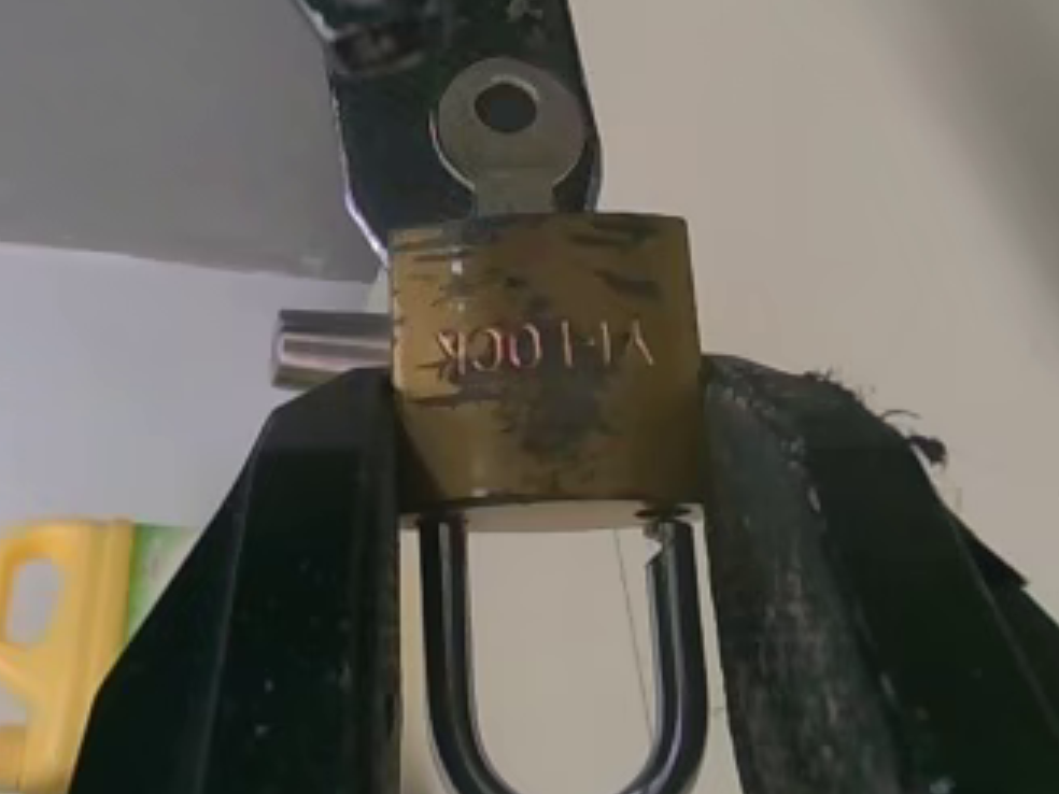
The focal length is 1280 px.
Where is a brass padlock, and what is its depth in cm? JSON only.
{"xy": [544, 359], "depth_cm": 9.6}
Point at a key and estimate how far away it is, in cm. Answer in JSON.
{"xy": [505, 130], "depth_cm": 11.4}
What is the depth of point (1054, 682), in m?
0.064
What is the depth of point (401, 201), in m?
0.112
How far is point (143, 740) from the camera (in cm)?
6.4
